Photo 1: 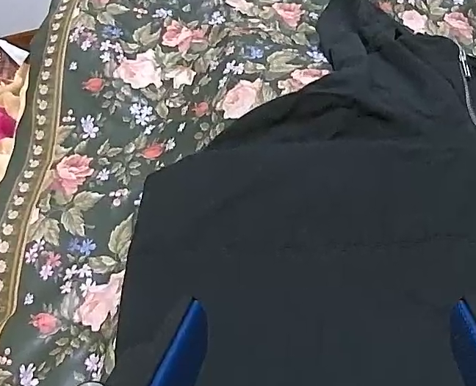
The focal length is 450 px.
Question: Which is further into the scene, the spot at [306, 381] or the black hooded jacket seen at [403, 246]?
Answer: black hooded jacket seen at [403, 246]

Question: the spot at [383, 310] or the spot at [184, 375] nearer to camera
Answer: spot at [184, 375]

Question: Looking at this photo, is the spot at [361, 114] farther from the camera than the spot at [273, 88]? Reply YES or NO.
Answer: NO.

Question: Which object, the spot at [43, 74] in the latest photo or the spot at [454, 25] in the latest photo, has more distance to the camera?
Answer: spot at [454, 25] in the latest photo

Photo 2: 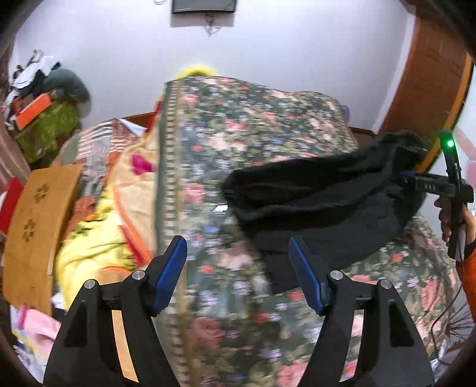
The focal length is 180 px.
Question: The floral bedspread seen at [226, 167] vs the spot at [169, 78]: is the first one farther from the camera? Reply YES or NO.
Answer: NO.

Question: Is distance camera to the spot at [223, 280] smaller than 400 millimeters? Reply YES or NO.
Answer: YES.

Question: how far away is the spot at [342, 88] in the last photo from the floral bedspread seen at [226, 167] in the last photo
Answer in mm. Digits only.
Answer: 1632

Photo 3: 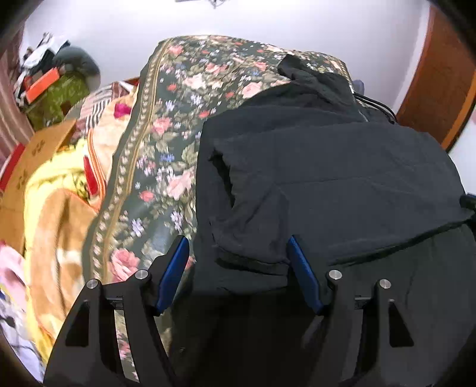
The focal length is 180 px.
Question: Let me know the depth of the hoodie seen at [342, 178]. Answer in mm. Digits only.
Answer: 164

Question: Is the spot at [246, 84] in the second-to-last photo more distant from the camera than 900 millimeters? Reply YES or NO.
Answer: NO.

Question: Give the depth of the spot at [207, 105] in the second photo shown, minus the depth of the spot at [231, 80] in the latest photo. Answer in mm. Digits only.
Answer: 125

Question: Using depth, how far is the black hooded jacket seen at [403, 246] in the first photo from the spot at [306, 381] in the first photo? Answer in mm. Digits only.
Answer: 100

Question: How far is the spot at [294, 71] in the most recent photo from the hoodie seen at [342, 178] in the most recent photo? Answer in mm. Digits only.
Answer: 264

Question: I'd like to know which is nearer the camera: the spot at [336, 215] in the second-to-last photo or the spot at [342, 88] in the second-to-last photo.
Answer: spot at [336, 215] in the second-to-last photo

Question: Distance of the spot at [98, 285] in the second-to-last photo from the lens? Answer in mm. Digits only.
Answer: 62

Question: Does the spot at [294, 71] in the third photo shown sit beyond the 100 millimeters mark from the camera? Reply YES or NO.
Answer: YES.

